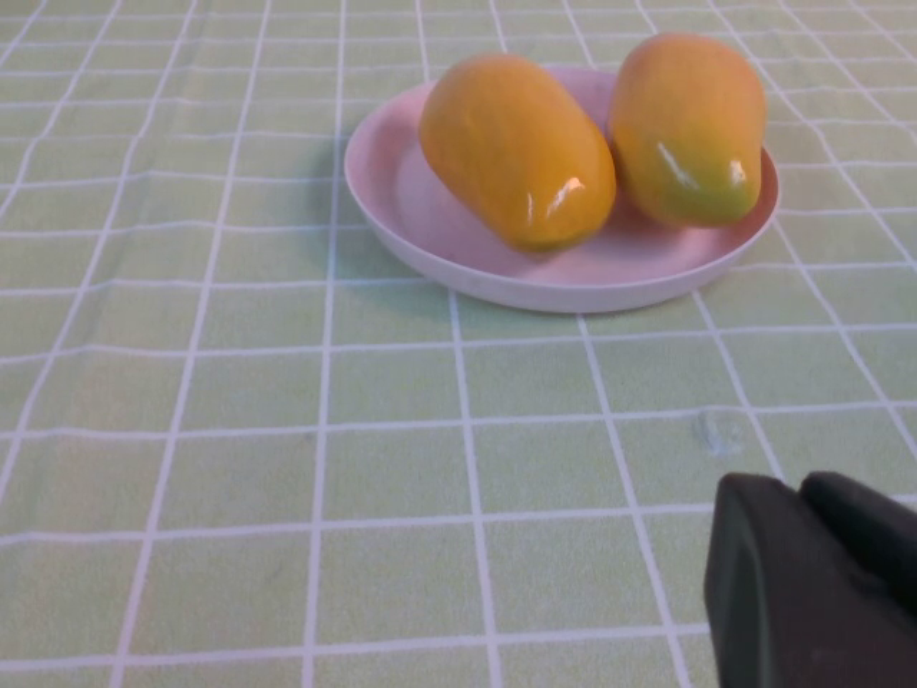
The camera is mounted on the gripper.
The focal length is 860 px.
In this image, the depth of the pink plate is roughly 35.4 cm.
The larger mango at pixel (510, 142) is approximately 6.2 cm in width.
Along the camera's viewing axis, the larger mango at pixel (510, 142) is 33.0 cm out.
